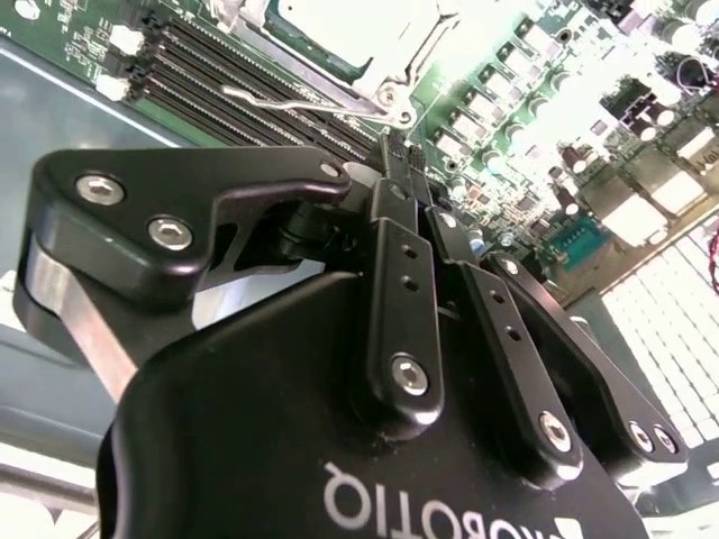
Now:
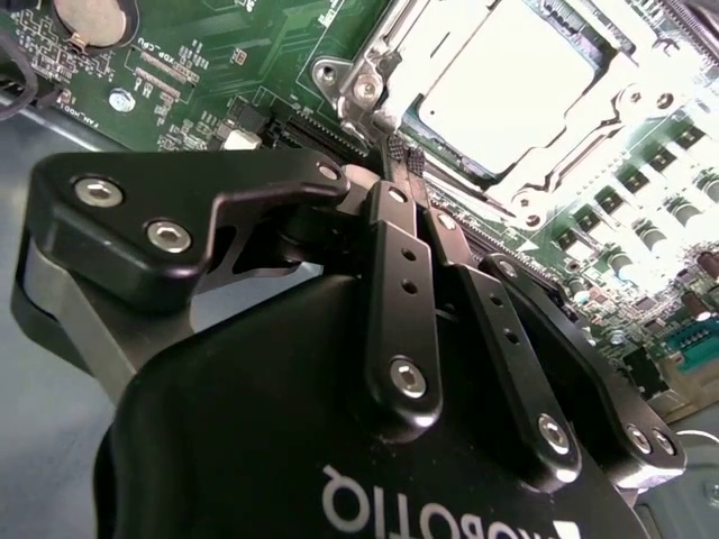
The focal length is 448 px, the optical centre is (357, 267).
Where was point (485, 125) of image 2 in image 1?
[339, 19]
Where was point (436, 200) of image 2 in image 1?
[315, 100]
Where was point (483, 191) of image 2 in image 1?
[351, 87]
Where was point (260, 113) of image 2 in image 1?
[141, 13]
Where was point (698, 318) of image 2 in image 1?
[567, 211]
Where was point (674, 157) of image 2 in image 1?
[514, 48]
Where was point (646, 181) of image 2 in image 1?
[495, 72]
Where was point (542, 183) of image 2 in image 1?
[403, 78]
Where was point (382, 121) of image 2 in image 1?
[250, 19]
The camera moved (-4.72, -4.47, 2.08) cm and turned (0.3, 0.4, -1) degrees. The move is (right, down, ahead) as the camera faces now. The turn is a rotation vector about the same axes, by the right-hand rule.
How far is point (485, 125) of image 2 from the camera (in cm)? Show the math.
In image 1: (339, 19)
Lens distortion: small
Without the rotation = (339, 19) rotated by (-0.3, -0.4, 1) degrees = (340, 22)
Shift in x = 340 - 485 = -145 px
Pixels from centre = 340 - 357 = -17 px
Depth = (focal length * move right - pixels from centre * move ahead) / shift = (448 * (-4.72) - (-17) * 2.08) / (-145) = (-2114.56 - (-35.36)) / (-145) = -2079.2 / (-145) = 14.3 cm
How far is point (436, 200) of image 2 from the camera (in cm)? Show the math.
In image 1: (315, 100)
Lens distortion: small
Without the rotation = (315, 100) rotated by (-0.3, -0.4, 1) degrees = (315, 102)
Shift in x = 315 - 436 = -121 px
Pixels from centre = 315 - 357 = -42 px
Depth = (focal length * move right - pixels from centre * move ahead) / shift = (448 * (-4.72) - (-42) * 2.08) / (-121) = (-2114.56 - (-87.36)) / (-121) = -2027.2 / (-121) = 16.8 cm
